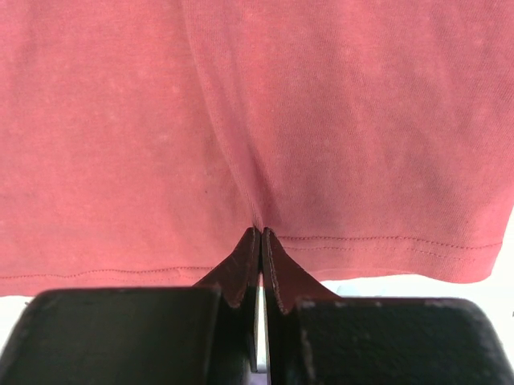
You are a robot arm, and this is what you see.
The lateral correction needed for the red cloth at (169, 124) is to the left.
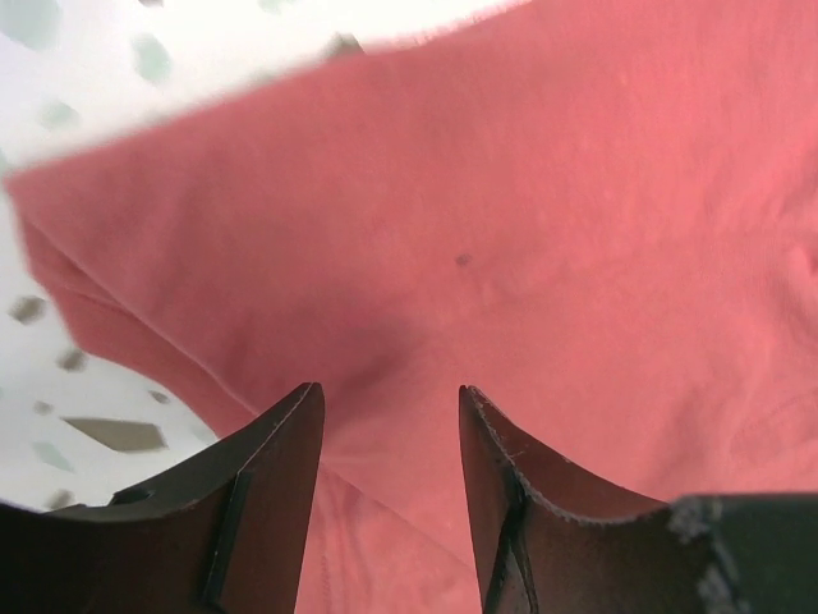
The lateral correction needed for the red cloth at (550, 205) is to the right.
